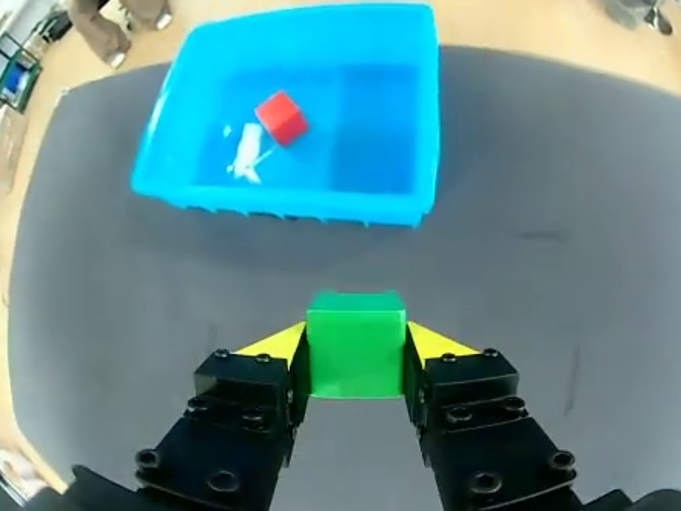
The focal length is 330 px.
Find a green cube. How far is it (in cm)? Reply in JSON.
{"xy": [356, 330], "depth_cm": 10.3}
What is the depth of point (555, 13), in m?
1.13
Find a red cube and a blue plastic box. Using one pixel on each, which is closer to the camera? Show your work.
Red cube: at (281, 114), depth ≈ 24.8 cm
Blue plastic box: at (356, 63), depth ≈ 28.2 cm
Comparison: 24.8 < 28.2
Closer to the camera: red cube
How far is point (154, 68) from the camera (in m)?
0.34
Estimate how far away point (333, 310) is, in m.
0.10
